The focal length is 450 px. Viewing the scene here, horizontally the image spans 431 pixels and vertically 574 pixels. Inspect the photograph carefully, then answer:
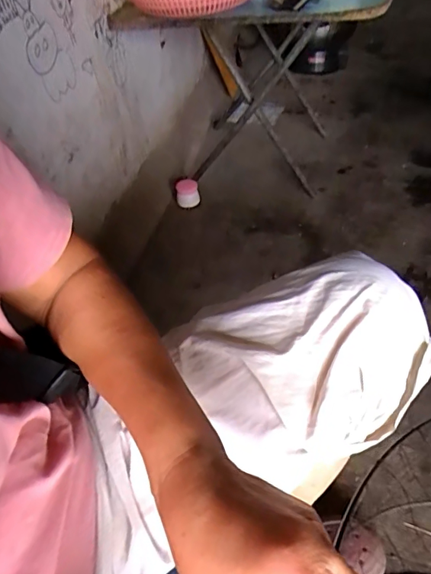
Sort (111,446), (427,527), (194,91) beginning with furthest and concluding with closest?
1. (194,91)
2. (427,527)
3. (111,446)

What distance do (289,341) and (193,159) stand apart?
106.3 centimetres

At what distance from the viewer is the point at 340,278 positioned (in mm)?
397

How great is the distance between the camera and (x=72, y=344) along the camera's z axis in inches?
13.76

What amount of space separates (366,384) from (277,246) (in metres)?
0.73

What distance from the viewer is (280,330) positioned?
395 millimetres

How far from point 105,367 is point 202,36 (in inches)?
61.36

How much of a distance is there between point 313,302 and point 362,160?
102.0cm

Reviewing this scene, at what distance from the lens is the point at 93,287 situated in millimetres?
351

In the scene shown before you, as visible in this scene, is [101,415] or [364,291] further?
[101,415]

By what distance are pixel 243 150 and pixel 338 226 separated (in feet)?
1.32

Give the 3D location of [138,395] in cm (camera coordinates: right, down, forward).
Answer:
(-4.9, 6.9, 29.4)

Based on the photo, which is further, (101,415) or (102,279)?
(101,415)

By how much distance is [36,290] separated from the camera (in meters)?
0.34

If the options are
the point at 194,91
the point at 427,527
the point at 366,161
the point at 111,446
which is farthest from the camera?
the point at 194,91

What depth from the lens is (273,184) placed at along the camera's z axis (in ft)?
4.13

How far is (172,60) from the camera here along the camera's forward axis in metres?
1.43

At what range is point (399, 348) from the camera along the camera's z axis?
40.2 cm

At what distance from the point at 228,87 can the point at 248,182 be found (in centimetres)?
58.7

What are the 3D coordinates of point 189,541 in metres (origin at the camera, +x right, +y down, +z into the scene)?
(-0.013, 0.128, 0.234)

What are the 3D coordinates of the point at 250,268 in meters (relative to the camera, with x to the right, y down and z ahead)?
(0.083, -0.045, 1.061)

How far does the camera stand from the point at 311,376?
0.38 m

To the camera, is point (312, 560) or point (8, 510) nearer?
point (312, 560)
